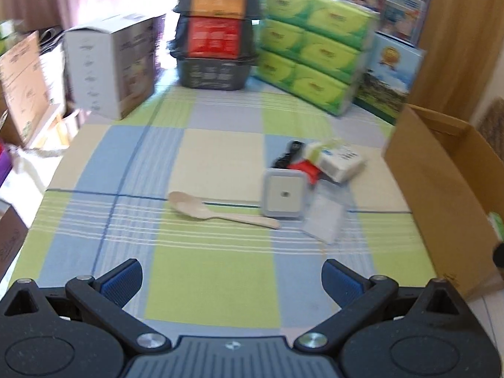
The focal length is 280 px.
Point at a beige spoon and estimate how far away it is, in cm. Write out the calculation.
Pixel: (185, 203)
Endpoints: (168, 199), (257, 225)
Span in pixels = sqrt((257 - 168)^2 + (225 - 199)^2) = 93 px
Actual span ≈ 12.4 cm
Distance from the camera = focal length * actual span / span in pixels = 280 * 12.4 / 93 = 37.3 cm
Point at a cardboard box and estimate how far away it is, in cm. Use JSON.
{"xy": [448, 173], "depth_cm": 30.9}
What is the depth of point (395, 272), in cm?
32.7
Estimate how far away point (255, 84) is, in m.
0.644
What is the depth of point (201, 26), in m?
0.481
